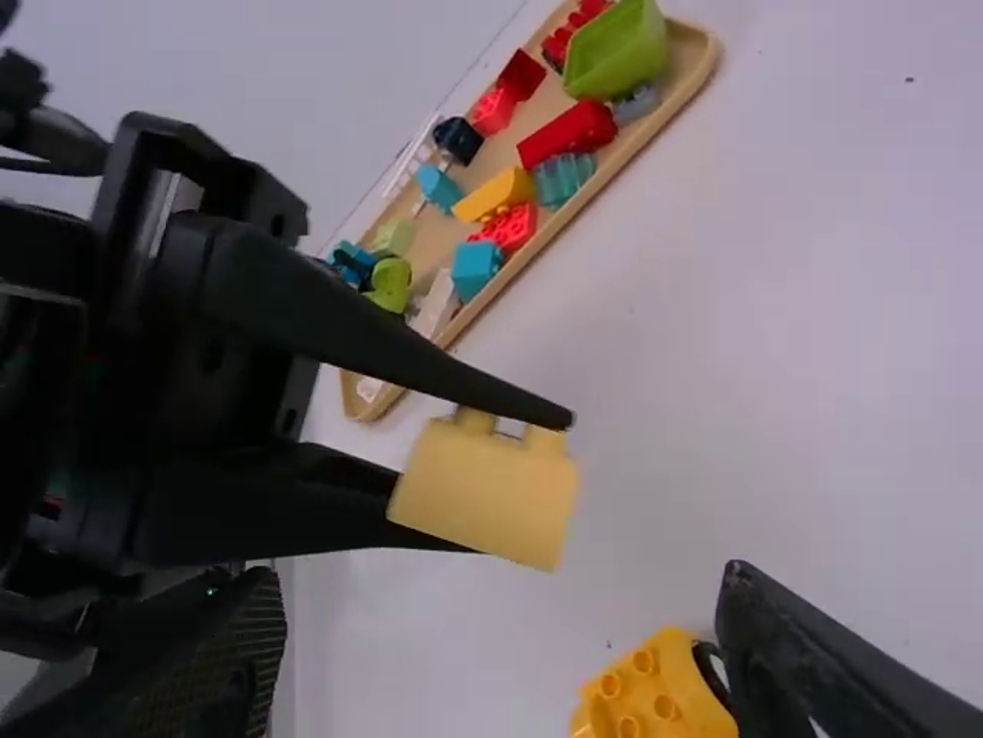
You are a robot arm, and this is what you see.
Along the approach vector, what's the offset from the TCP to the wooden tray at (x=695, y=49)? roughly 379 millimetres
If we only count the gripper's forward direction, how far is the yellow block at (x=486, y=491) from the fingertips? roughly 23 millimetres
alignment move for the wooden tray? right 130 millimetres and up 94 millimetres
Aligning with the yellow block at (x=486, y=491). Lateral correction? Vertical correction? left 2 millimetres and up 3 millimetres
